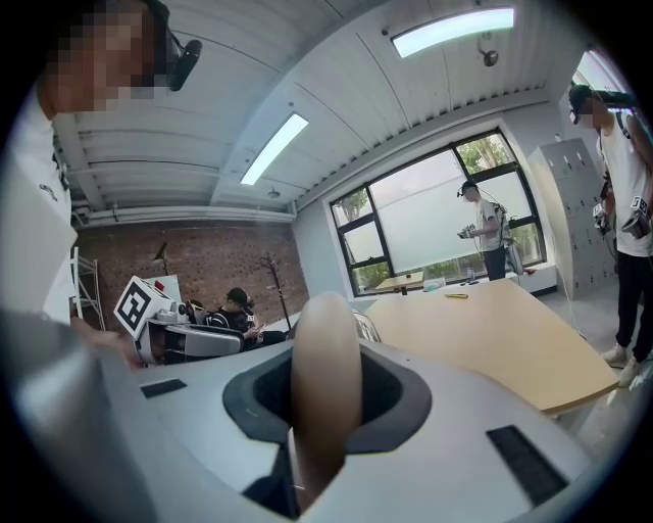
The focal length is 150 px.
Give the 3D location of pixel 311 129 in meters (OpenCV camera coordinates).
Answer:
(-0.235, -1.666, 1.553)

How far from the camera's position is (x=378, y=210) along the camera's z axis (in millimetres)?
2699

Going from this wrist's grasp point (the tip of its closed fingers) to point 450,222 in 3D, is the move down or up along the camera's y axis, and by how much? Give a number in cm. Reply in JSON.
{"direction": "up", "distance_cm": 69.5}

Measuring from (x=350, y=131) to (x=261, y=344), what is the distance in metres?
2.88

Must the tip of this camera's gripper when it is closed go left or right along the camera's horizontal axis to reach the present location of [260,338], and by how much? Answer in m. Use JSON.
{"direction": "left", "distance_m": 0.759}

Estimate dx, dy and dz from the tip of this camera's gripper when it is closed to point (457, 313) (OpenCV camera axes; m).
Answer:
(0.632, 0.194, 0.503)

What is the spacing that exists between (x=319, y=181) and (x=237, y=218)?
1.75m

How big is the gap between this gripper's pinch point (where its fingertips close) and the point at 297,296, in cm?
346.8

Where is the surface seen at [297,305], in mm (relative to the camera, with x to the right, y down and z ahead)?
(-746, 970, 3351)

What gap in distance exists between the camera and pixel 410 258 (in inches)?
97.46

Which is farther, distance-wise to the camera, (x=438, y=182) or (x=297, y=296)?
(x=297, y=296)

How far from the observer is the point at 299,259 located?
3.70 meters

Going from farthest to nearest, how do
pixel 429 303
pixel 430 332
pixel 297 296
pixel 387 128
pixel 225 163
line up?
1. pixel 297 296
2. pixel 387 128
3. pixel 225 163
4. pixel 429 303
5. pixel 430 332

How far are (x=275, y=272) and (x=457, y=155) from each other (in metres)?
3.89

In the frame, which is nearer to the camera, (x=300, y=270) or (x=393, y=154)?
(x=393, y=154)

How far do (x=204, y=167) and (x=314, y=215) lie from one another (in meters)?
2.22

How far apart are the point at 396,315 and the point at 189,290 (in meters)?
2.74

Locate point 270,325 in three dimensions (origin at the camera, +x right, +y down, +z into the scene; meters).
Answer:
(-1.161, 1.215, 2.763)

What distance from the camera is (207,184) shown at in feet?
6.11

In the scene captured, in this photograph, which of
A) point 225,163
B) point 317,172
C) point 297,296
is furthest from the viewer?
point 297,296

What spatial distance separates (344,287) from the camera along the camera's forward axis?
307.4 cm

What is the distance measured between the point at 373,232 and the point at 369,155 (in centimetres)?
135.1

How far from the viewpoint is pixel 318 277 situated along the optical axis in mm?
3434

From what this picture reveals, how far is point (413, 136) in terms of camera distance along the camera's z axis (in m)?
1.75

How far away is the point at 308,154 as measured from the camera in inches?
79.48

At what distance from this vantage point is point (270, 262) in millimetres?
2707

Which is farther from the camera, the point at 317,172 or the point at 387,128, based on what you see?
the point at 317,172
